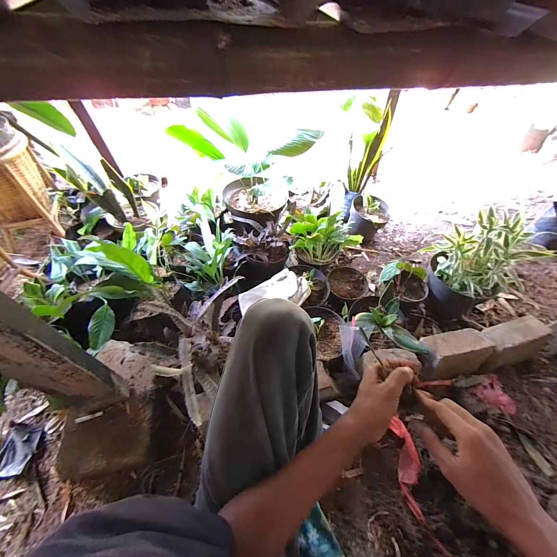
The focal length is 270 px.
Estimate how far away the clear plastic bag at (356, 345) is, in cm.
73.8
